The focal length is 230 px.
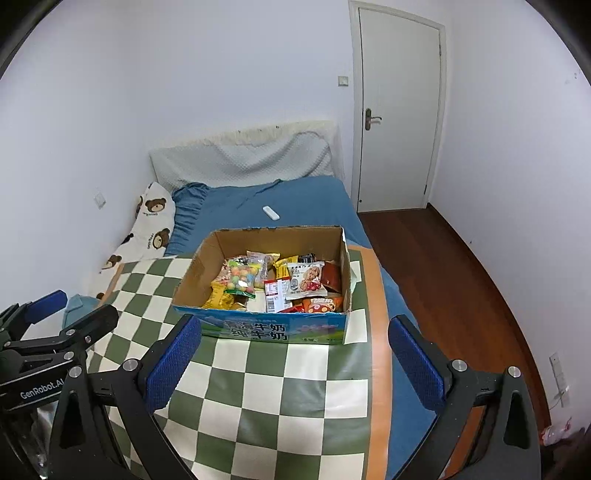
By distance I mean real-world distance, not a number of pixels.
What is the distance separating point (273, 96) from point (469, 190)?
1717 millimetres

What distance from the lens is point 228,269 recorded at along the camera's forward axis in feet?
1.778

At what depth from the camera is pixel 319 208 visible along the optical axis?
1404 millimetres

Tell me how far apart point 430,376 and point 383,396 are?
0.366 m

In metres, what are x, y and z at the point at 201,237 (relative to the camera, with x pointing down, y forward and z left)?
(-0.072, 1.279, 0.548)

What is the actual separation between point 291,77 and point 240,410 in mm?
1800

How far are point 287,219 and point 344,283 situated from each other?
92.8 cm

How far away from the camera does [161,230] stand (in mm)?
1264

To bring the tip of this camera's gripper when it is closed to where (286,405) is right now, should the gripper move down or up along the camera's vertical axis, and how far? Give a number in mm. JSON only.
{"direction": "down", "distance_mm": 239}

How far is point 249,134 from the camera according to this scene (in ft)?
4.972

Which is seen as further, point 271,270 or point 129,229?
point 129,229

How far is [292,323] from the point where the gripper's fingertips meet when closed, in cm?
25.3

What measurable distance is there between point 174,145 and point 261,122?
71.8 centimetres

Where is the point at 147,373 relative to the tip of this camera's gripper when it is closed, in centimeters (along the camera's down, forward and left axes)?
(0.8, -6.8, 5.4)

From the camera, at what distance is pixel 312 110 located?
1481 mm

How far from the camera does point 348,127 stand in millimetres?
1583

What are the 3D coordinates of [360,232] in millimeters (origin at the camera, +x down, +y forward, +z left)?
(-92, 1209, -357)

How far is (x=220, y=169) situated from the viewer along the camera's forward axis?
163.5 cm

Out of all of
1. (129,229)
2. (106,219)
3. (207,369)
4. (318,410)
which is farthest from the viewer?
(129,229)

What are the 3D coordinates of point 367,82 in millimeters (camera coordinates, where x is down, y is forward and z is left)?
(-1267, 1329, -551)

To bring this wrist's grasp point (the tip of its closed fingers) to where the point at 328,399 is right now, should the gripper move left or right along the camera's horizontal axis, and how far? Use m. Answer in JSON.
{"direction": "right", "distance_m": 0.058}

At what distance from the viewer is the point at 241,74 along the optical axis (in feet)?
4.081

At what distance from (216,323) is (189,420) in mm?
219

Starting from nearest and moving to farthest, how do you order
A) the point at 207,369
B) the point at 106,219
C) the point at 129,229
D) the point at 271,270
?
the point at 207,369
the point at 271,270
the point at 106,219
the point at 129,229

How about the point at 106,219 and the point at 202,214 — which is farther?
the point at 202,214

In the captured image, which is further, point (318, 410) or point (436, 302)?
point (436, 302)

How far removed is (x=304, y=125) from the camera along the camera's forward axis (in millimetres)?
1516
